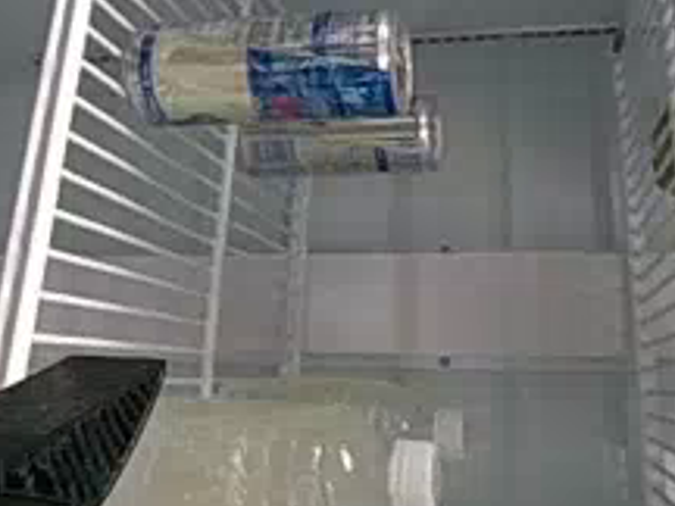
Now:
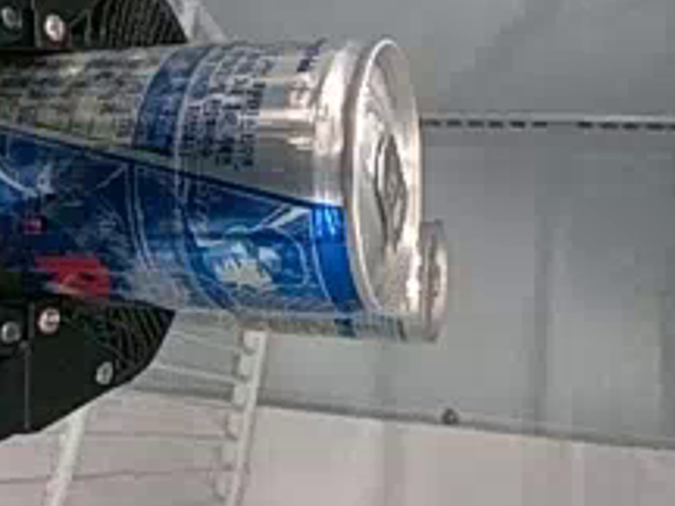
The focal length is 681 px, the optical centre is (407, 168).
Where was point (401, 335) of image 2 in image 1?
[417, 165]
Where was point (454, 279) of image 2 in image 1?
[441, 155]
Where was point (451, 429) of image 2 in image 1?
[446, 255]
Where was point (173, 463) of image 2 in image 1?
[251, 296]
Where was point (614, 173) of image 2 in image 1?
[552, 69]
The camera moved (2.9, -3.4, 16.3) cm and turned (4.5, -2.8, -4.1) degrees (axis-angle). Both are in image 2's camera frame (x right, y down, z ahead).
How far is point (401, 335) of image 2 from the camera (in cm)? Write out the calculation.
Same point in image 1: (417, 165)
Lens distortion: small
Without the rotation = (417, 165) rotated by (-4.5, 2.8, 4.1) degrees = (449, 221)
Shift in y = 221 - 335 = -114 px
Pixels from centre = 221 - 168 = 53 px
Depth = (focal length * move down - pixels from centre * move ahead) / shift = (681 * (-3.4) - 53 * 16.3) / (-114) = (-2315.4 - 863.9) / (-114) = -3179.3 / (-114) = 27.9 cm
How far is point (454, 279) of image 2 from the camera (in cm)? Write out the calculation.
Same point in image 1: (441, 155)
Lens distortion: small
Without the rotation = (441, 155) rotated by (-4.5, 2.8, 4.1) degrees = (473, 212)
Shift in y = 212 - 279 = -67 px
Pixels from centre = 212 - 168 = 44 px
Depth = (focal length * move down - pixels from centre * move ahead) / shift = (681 * (-3.4) - 44 * 16.3) / (-67) = (-2315.4 - 717.2) / (-67) = -3032.6 / (-67) = 45.3 cm
